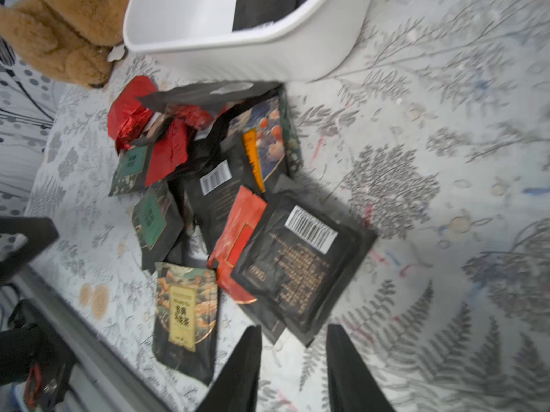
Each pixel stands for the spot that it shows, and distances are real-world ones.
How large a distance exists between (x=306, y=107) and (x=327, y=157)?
47 mm

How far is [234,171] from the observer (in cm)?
19.7

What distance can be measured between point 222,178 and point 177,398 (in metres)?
0.188

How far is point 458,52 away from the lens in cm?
13.9

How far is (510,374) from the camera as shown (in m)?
0.104

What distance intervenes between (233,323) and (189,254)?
79 mm

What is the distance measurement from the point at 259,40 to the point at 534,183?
171 millimetres

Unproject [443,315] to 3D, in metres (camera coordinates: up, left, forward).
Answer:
(-0.057, -0.095, 0.122)

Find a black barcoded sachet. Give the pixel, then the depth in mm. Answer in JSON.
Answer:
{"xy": [298, 256], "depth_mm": 163}

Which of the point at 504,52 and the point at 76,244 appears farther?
the point at 76,244

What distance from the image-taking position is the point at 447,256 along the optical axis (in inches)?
4.94

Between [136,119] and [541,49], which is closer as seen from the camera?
[541,49]

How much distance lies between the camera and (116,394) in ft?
0.850

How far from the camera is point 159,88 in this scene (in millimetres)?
322

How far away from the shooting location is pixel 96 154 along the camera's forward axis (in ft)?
1.265

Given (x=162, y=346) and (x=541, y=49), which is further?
(x=162, y=346)

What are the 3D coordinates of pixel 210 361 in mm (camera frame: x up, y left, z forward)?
(-122, 53, 200)

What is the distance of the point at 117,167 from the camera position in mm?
337
